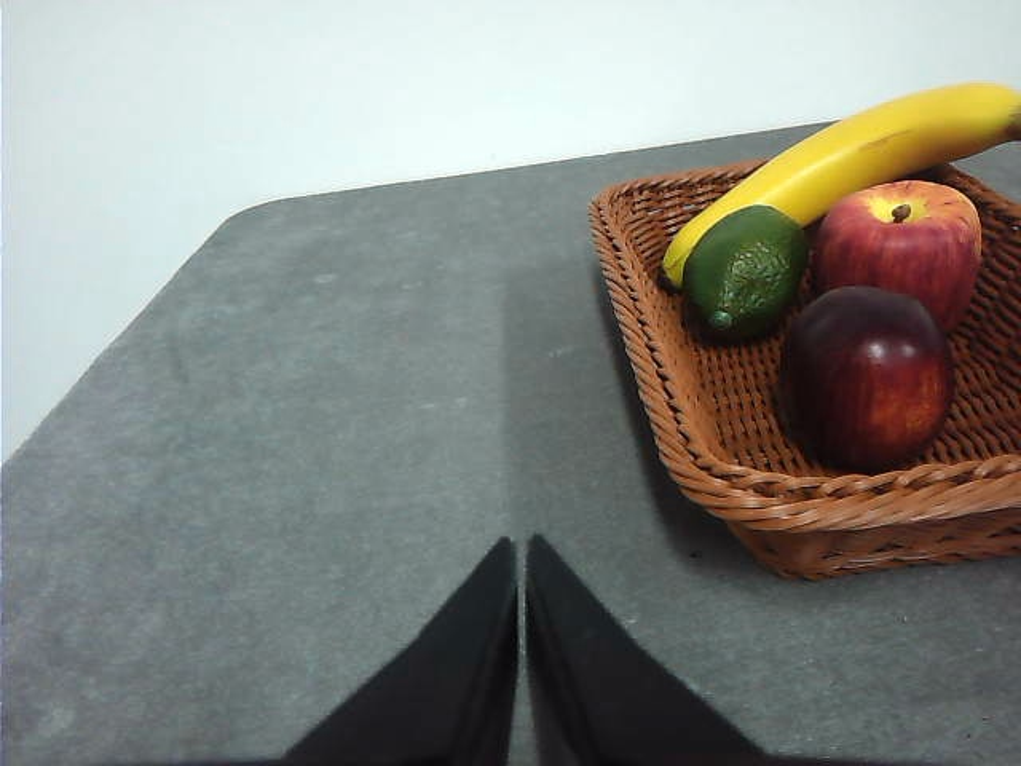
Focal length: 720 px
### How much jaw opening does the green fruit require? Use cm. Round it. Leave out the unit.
5

